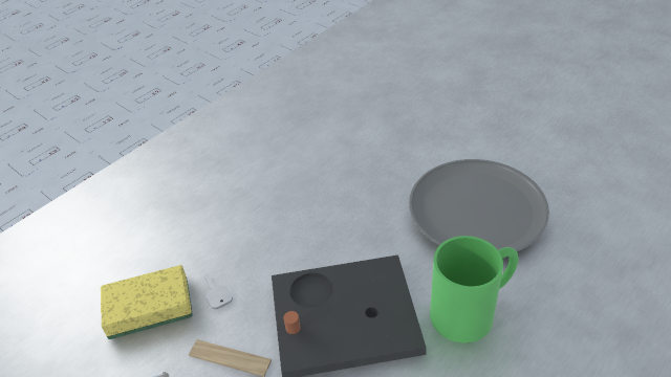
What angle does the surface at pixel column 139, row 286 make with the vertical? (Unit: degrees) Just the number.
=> 90
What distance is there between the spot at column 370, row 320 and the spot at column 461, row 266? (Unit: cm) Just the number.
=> 12.0
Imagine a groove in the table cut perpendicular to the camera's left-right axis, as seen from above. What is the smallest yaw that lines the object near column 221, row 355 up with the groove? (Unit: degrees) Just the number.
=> 68
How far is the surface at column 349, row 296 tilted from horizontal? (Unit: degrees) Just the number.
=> 0
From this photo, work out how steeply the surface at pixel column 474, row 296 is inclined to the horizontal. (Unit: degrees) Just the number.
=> 90
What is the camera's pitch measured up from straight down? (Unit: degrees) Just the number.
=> 47
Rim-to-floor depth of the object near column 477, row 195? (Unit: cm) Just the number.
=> 1.0
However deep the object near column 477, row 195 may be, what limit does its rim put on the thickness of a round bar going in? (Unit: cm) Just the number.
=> 17.4
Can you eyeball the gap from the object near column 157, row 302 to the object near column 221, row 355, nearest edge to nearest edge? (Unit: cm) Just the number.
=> 3.4
